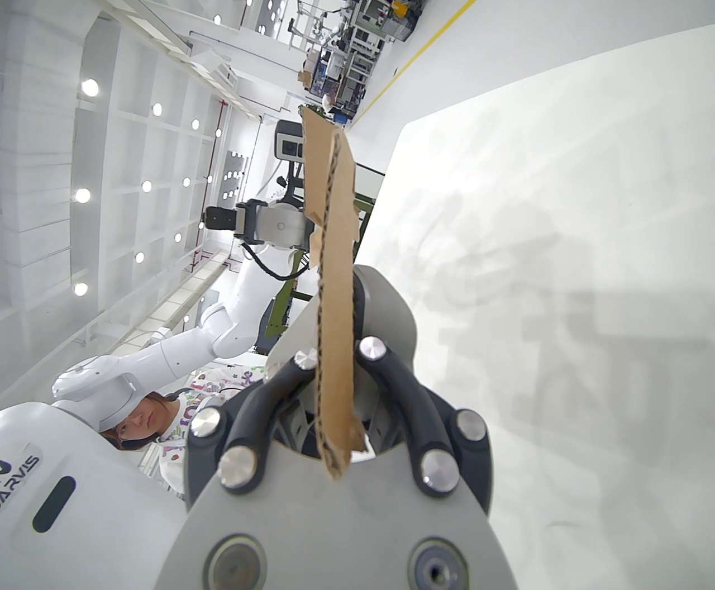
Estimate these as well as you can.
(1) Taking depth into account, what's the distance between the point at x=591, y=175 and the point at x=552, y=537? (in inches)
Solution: 9.5 in
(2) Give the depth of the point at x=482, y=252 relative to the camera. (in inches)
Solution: 10.8 in
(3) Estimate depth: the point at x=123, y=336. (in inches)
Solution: 184.8 in
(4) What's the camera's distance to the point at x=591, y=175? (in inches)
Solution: 7.1 in
